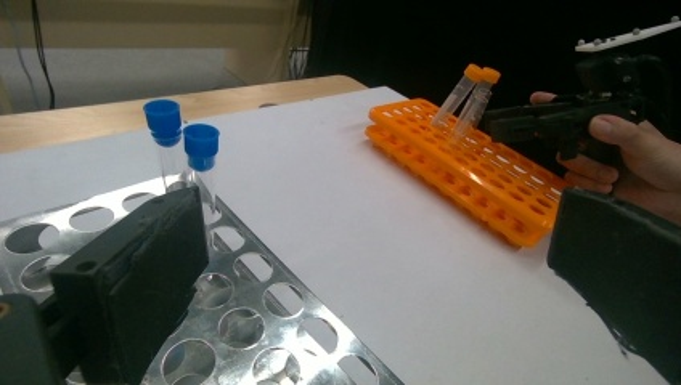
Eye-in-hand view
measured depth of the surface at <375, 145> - 45.9 cm
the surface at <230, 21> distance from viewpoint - 154.5 cm
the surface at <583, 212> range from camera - 8.2 cm
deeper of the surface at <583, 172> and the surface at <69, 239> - the surface at <583, 172>
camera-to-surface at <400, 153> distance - 42.5 cm
